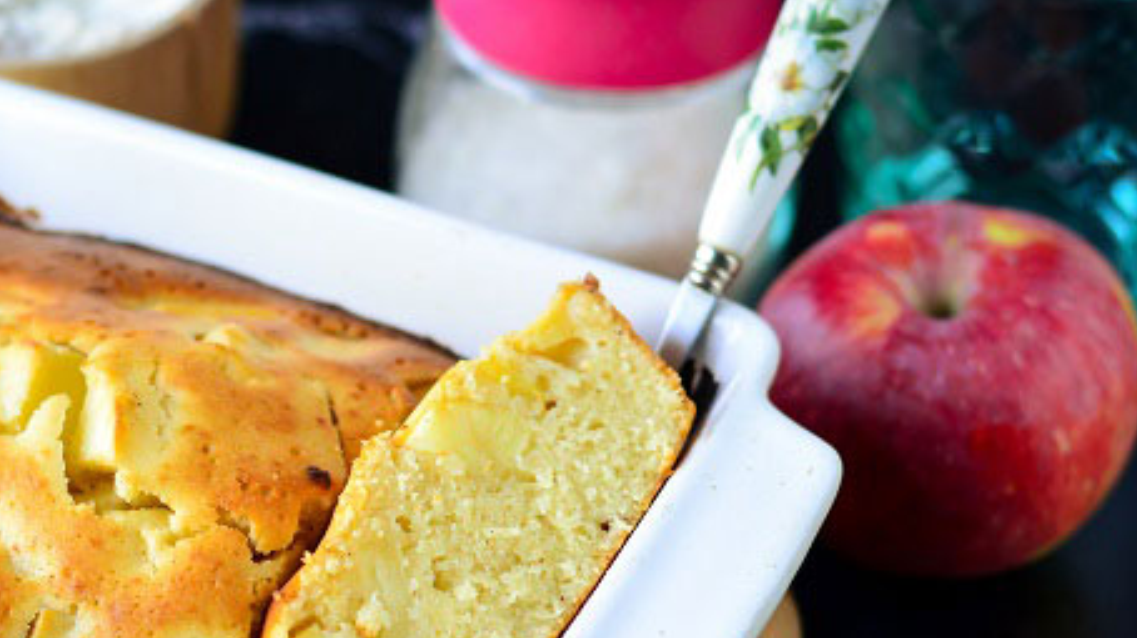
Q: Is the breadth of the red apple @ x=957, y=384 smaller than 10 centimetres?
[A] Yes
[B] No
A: [A]
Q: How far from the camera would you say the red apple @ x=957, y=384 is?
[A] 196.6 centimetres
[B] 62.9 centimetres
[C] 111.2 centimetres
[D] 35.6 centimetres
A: [B]
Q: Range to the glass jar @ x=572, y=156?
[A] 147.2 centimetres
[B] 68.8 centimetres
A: [B]
